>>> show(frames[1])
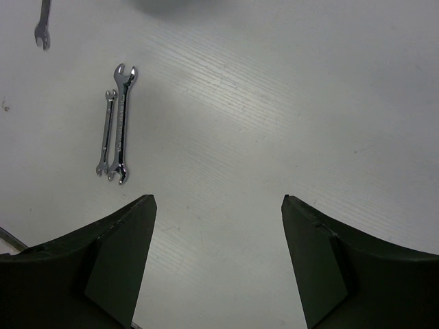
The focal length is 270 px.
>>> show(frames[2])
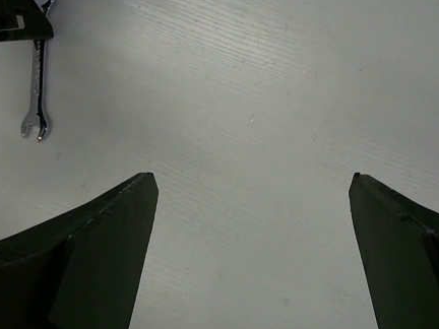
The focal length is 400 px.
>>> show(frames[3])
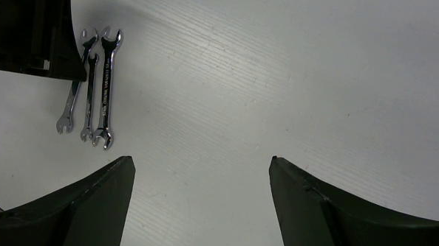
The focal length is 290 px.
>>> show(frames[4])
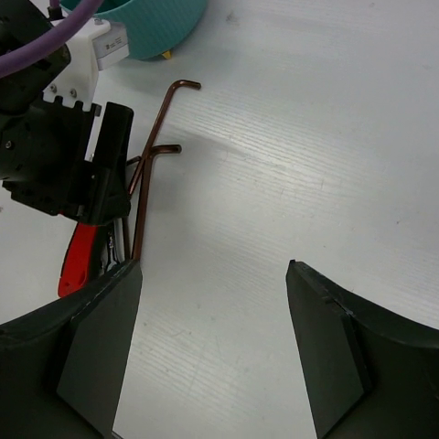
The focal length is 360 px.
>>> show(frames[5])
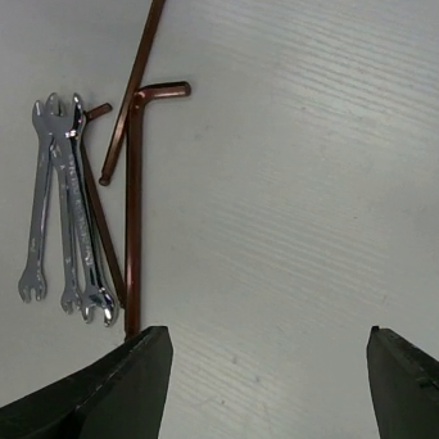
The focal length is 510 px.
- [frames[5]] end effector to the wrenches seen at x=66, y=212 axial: 6in.
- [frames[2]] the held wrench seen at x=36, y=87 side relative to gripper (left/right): Left.
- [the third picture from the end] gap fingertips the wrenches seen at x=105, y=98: 9in.
